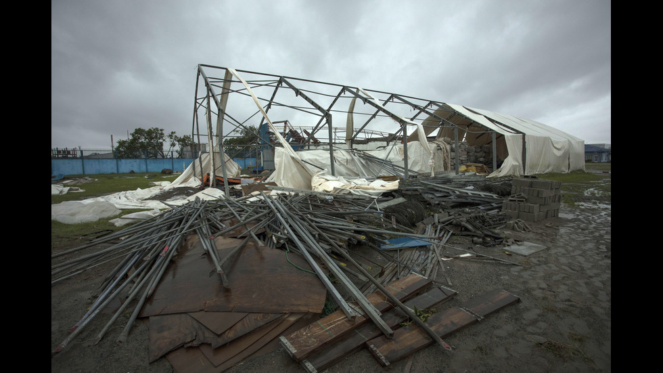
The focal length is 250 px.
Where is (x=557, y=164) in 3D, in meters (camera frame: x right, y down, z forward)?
(16.61, -1.64, 18.73)

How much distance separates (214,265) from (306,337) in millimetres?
1498

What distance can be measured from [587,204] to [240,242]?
1057 cm

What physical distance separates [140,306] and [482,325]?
3.52 meters

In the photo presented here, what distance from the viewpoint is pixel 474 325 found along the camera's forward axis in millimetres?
2566

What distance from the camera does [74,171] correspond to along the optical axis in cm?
2425

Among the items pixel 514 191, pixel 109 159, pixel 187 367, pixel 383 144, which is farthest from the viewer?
pixel 109 159

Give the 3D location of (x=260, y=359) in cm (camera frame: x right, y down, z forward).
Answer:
(-61, 149, 218)

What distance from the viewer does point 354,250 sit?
4.53 metres

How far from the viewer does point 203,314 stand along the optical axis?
2432 millimetres

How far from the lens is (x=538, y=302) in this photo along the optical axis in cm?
292

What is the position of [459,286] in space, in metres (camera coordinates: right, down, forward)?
(1.68, 1.32, 3.36)

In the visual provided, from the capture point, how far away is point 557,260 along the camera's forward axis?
13.2 feet

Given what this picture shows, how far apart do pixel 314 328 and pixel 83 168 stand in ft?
107

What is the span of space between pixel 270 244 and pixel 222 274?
103cm

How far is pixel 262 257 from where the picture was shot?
321cm

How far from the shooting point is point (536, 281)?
11.1 feet

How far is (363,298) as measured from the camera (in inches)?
102

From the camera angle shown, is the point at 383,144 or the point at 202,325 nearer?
the point at 202,325

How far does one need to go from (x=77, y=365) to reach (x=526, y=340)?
393 centimetres

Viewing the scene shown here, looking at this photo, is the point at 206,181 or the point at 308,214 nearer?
the point at 308,214

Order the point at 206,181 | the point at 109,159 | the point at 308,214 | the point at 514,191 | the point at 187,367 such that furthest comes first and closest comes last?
the point at 109,159 > the point at 206,181 > the point at 514,191 > the point at 308,214 > the point at 187,367
